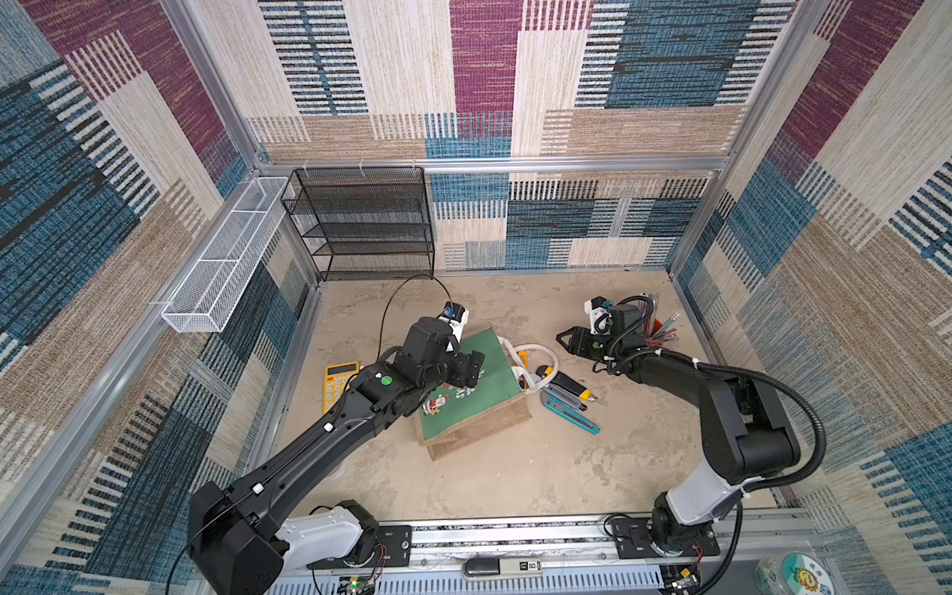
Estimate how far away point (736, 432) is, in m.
0.48
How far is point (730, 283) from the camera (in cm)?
100.2
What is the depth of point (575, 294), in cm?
119.6
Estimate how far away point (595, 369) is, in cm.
85.3
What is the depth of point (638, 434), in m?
0.90
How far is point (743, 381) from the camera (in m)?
0.52
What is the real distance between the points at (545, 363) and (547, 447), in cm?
22.2
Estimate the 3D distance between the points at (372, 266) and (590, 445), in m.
0.85
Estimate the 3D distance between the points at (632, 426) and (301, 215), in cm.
106.4
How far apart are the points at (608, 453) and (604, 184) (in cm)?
69.9
